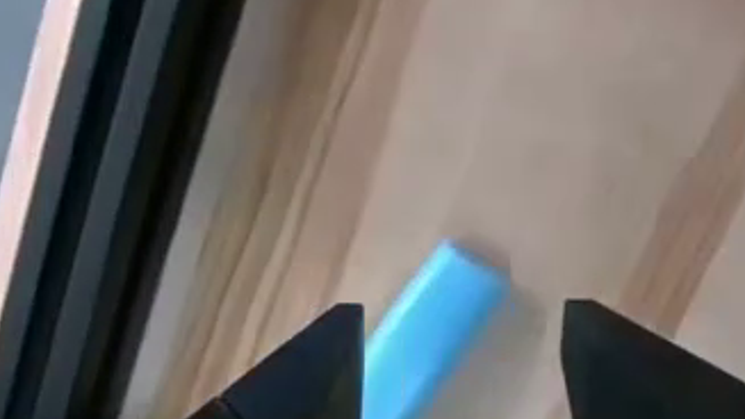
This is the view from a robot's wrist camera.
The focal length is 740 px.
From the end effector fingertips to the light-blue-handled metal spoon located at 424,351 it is 2 cm.
